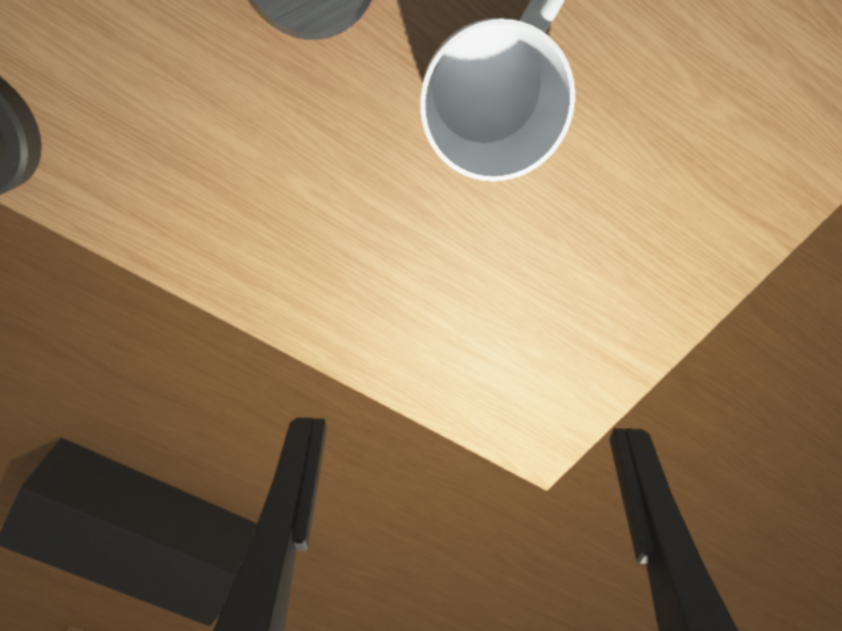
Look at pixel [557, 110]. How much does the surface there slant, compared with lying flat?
88°
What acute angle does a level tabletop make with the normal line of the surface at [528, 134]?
7°
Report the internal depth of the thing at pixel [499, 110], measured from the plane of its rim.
7 centimetres
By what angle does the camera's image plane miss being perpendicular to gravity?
28°
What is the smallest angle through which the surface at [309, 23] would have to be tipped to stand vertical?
90°
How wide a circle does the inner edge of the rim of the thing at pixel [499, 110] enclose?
8 centimetres
